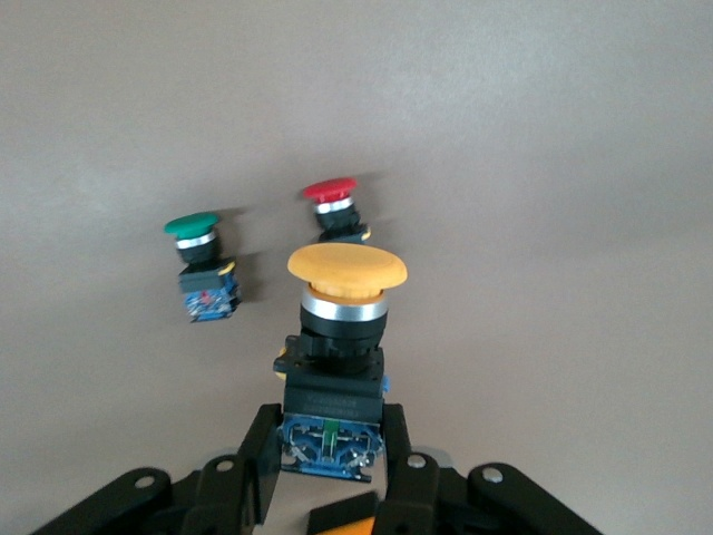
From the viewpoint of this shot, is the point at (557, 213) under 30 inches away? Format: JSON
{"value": true}

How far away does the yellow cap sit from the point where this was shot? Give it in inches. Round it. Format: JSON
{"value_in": 5}

